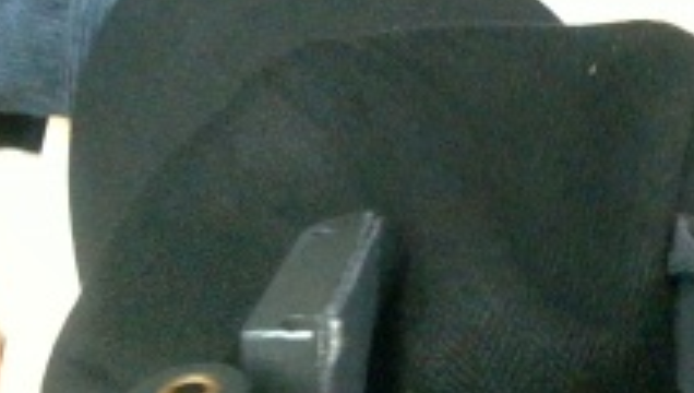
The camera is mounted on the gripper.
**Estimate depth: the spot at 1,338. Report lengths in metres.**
0.423 m.

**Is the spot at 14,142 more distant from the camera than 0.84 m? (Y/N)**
N.

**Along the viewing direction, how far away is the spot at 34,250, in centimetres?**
39.0 cm.

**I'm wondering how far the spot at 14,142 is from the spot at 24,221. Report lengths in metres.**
0.049 m.

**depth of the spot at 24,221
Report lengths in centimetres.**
43.8 cm.

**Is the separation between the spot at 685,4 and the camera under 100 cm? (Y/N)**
Y.

